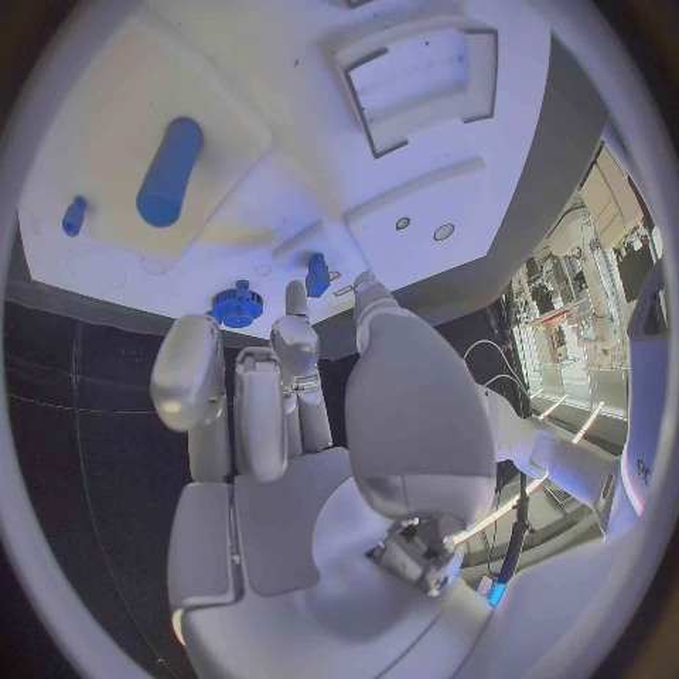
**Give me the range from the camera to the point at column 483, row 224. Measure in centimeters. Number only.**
14.3

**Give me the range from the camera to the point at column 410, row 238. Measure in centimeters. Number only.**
15.1

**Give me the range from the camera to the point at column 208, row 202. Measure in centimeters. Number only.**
8.0

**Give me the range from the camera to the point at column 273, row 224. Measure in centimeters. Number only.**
12.2

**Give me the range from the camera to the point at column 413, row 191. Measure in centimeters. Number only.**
10.9

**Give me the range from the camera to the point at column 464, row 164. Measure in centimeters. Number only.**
9.1

